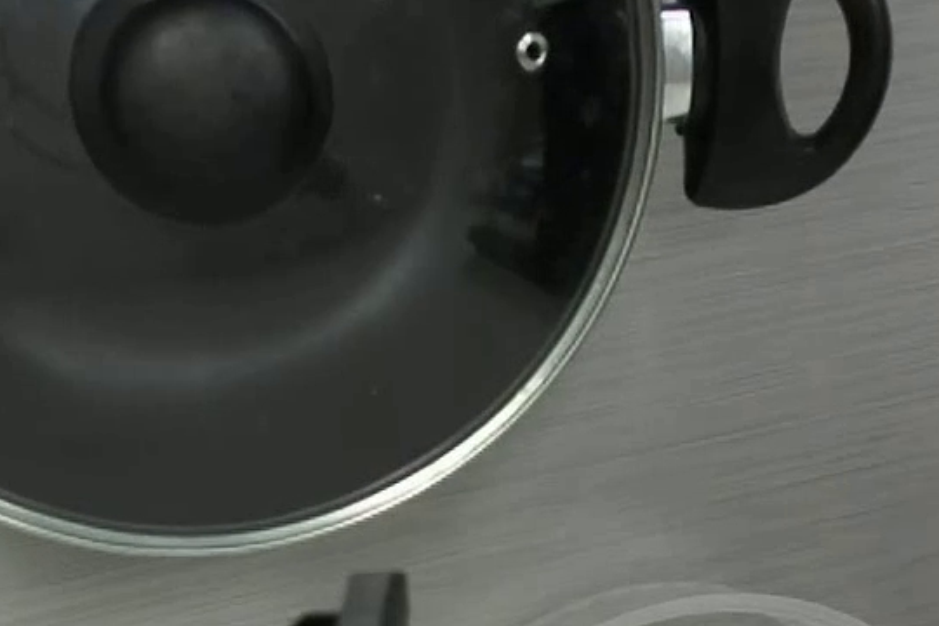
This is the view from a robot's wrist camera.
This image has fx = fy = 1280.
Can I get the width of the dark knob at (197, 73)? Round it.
roughly 2 inches
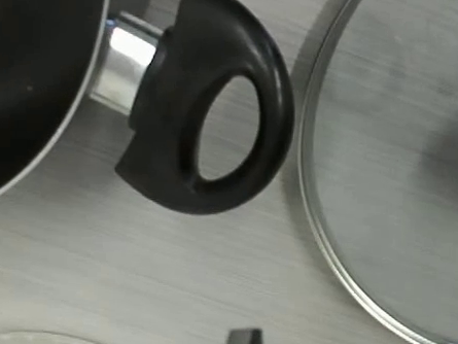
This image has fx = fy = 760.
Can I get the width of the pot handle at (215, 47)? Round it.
roughly 2 inches
